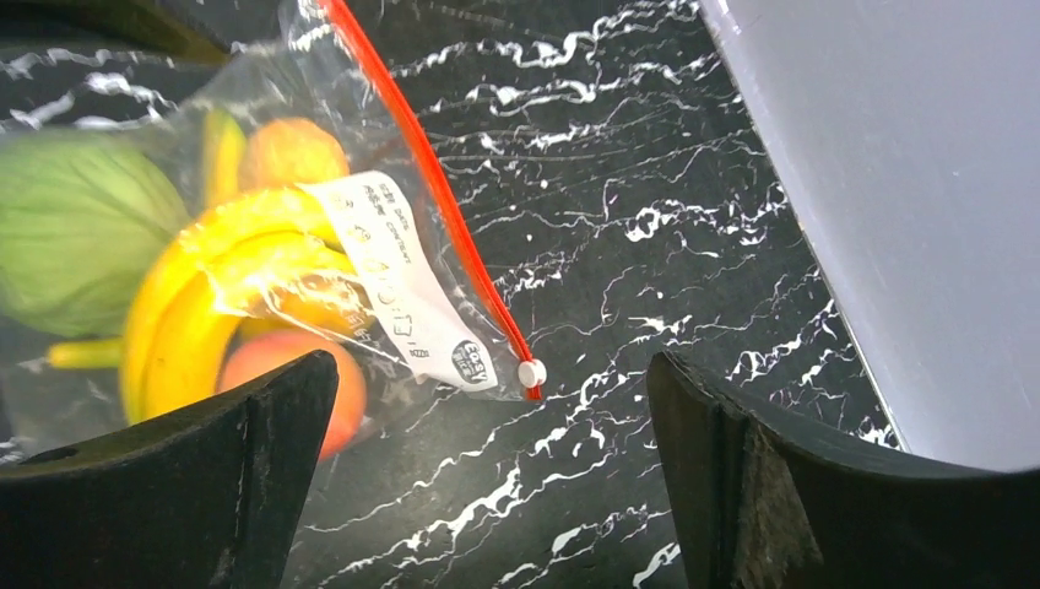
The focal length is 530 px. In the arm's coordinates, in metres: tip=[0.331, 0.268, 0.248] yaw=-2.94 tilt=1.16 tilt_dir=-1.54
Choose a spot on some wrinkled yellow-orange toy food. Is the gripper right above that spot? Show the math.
Wrinkled yellow-orange toy food: pixel (293, 153)
Spot straight below the gripper: (382, 406)
Gap right in the image ≈ -0.064 m
Gap up in the image ≈ 0.124 m
Image right, in the arm's axes = (cos(yaw), sin(yaw)) = (cos(-2.94), sin(-2.94)) = (-0.980, -0.200)
Image up, in the arm's axes = (-sin(yaw), cos(yaw)) = (0.200, -0.980)
Move = gap right × image right + gap up × image up = -0.064 × (-0.980, -0.200) + 0.124 × (0.200, -0.980) = (0.088, -0.109) m
New position = tip + move = (0.331, 0.268) + (0.088, -0.109) = (0.419, 0.159) m
Distance to move = √(0.088² + (-0.109)²) = 0.140 m
Lined up (within 0.02 m)? 0.140 ≥ 0.02, so no
